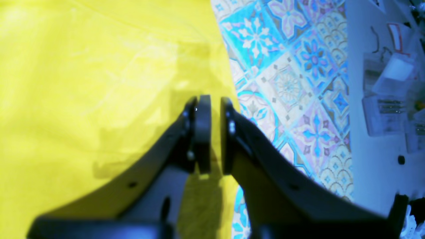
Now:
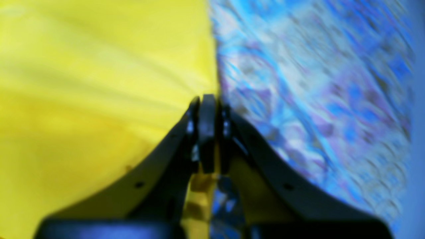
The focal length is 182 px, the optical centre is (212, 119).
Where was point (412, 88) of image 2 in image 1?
[347, 116]
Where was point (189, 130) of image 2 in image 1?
on the gripper
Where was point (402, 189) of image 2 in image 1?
[347, 184]
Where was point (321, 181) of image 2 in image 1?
hidden
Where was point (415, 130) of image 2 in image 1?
[350, 144]
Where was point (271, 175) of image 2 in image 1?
on the gripper
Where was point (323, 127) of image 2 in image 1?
[301, 148]
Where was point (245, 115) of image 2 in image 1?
hidden
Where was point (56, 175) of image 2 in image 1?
hidden
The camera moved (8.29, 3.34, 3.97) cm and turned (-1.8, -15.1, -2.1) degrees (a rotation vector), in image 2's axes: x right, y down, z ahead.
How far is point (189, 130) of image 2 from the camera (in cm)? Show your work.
In image 1: it moves with the camera, so can't triangulate
Depth by eye ~ 8.8 cm
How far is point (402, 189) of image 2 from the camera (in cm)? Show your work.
In image 1: (347, 184)
Lens distortion: too large to triangulate
Depth by eye ~ 20.0 cm
